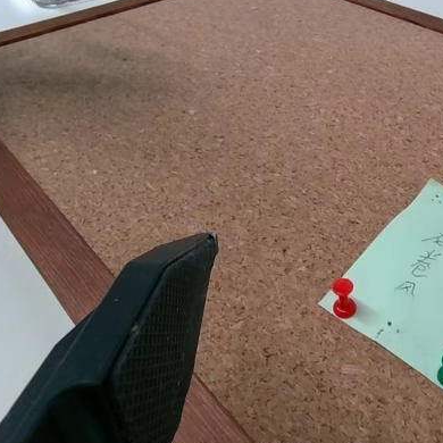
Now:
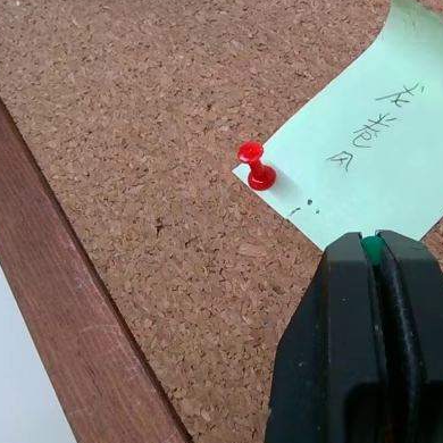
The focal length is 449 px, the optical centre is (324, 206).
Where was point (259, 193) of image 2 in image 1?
[346, 321]
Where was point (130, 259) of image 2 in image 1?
[247, 387]
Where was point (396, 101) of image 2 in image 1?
[437, 242]
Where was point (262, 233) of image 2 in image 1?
[357, 354]
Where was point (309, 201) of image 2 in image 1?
[389, 323]
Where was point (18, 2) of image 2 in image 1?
[95, 171]
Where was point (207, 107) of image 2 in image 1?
[282, 251]
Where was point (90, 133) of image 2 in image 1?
hidden
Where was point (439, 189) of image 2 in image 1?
out of view
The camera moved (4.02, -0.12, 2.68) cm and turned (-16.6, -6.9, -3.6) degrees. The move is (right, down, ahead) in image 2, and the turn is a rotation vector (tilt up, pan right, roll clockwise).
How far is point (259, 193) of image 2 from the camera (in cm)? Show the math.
Match in image 1: (346, 321)
Lens distortion: small
Without the rotation = (346, 321) rotated by (16.6, 6.9, 3.6) degrees = (396, 192)
Disparity in x = 396 - 259 = 137 px
Pixels from centre = 396 - 324 = 72 px
Depth = (focal length × move right - pixels from centre × move ahead) / disparity = (449 × 4.02 - 72 × 2.68) / 137 = (1804.98 - 192.96) / 137 = 1612.02 / 137 = 11.8 cm
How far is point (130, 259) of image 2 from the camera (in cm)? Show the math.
Match in image 1: (247, 387)
Lens distortion: small
Without the rotation = (247, 387) rotated by (16.6, 6.9, 3.6) degrees = (299, 244)
Disparity in x = 299 - 130 = 169 px
Pixels from centre = 299 - 324 = -25 px
Depth = (focal length × move right - pixels from centre × move ahead) / disparity = (449 × 4.02 - (-25) × 2.68) / 169 = (1804.98 - (-67)) / 169 = 1871.98 / 169 = 11.1 cm
